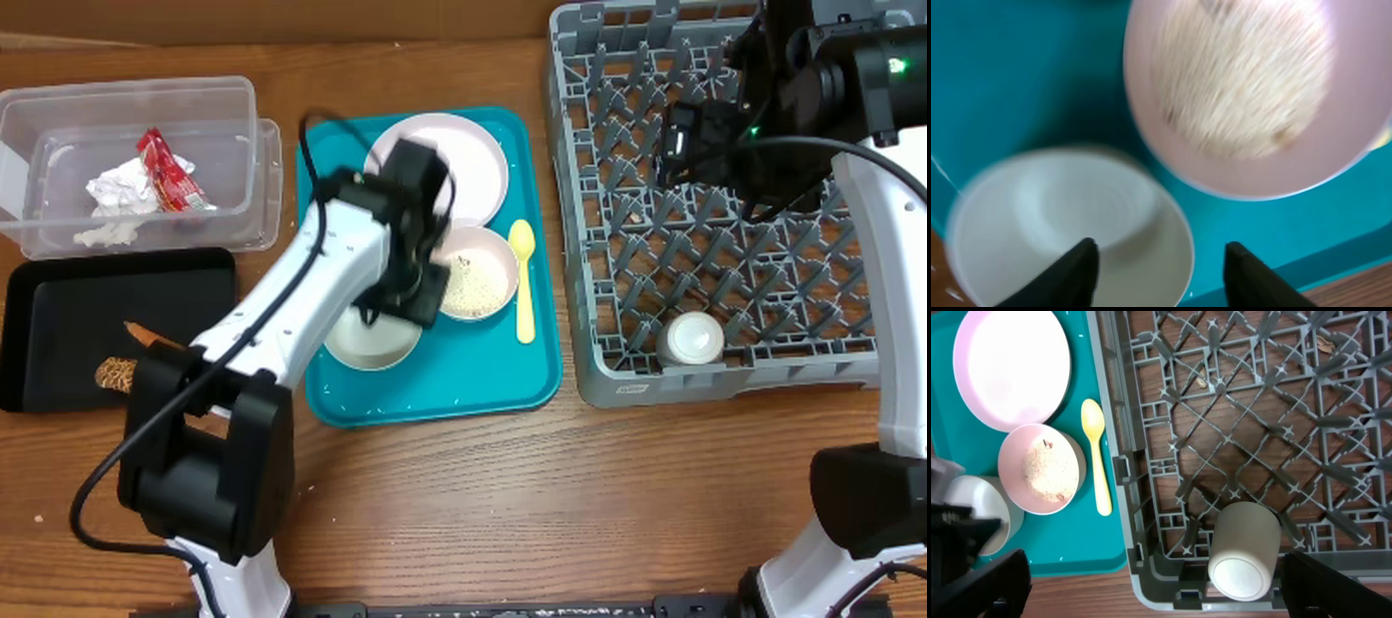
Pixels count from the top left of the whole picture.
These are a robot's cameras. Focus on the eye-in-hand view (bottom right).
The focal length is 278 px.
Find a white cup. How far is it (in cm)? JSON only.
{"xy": [1244, 550], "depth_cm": 24.9}
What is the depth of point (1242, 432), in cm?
33.1
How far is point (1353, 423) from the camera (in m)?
0.236
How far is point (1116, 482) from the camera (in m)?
0.276
